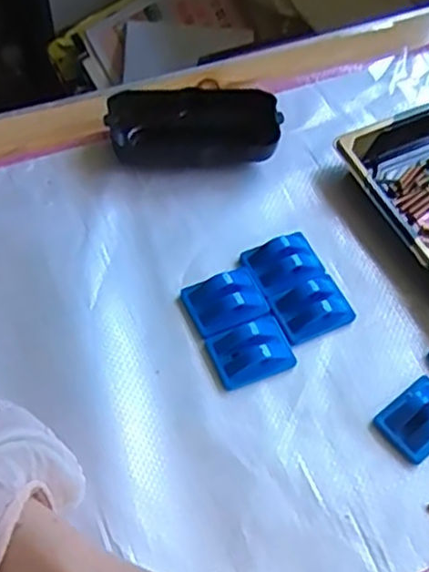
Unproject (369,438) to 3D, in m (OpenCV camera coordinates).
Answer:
(0.086, 0.085, 0.368)

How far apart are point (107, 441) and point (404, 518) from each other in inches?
6.34

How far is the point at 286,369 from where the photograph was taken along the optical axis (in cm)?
38.5

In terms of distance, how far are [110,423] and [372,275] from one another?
0.614 feet

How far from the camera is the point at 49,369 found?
0.371 meters

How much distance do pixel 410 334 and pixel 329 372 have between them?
0.190ft

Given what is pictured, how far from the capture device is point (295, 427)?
1.203 feet

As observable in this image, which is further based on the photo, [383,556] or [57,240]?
[57,240]

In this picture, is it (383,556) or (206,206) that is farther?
(206,206)

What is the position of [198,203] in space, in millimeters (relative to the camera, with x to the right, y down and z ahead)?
(-10, -51, 437)

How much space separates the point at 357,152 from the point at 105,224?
0.176 metres

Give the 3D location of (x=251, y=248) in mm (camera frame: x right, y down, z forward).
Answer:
(23, -22, 425)

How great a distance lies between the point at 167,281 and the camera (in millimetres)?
408

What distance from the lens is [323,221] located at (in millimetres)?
445

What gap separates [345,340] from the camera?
0.402 meters

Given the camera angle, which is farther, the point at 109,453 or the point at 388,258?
the point at 388,258

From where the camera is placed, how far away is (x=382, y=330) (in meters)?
0.407

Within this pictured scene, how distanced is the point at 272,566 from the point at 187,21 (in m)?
1.053

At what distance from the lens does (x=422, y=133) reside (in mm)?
491

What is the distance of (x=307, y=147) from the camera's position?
48.3 cm

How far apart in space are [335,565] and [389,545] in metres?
0.031
